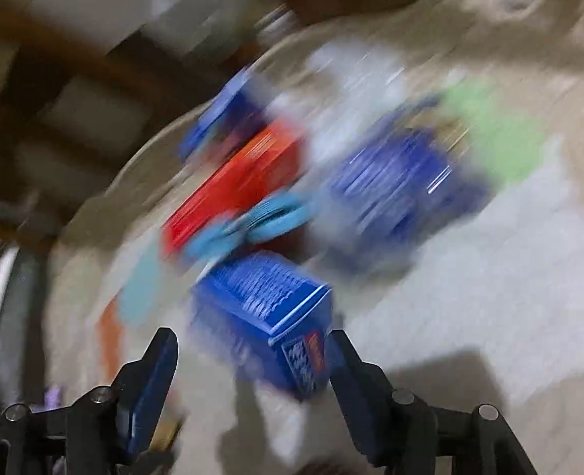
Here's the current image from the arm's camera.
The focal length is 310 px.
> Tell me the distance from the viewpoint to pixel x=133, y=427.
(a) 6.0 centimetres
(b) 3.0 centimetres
(a) 6.0 centimetres
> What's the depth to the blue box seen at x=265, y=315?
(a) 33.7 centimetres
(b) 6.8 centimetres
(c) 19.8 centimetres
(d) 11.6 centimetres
(d) 11.6 centimetres
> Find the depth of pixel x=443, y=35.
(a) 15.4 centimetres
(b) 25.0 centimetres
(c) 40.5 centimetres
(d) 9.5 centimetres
(a) 15.4 centimetres
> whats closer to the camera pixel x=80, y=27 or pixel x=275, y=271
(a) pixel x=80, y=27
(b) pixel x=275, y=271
(b) pixel x=275, y=271
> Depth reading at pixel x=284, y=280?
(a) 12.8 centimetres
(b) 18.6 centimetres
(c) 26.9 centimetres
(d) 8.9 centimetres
(a) 12.8 centimetres
